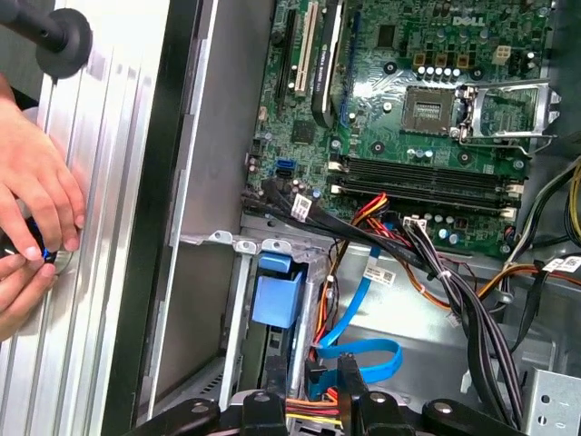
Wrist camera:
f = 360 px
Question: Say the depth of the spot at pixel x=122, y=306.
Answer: approx. 20.4cm

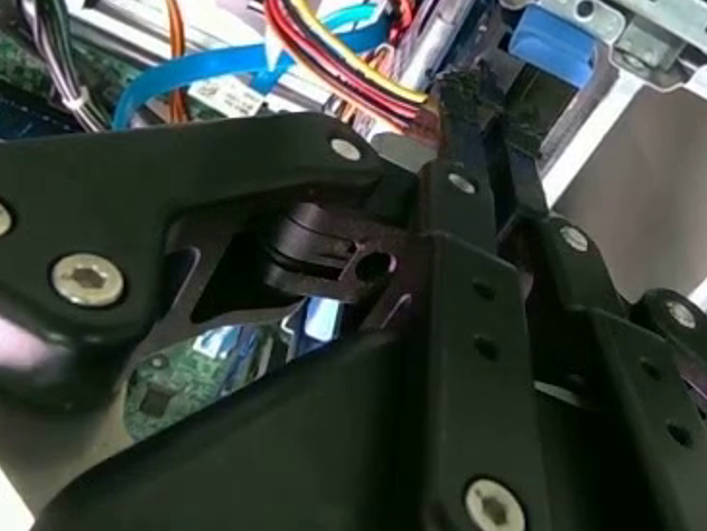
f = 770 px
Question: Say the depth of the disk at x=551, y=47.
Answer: approx. 14.2cm

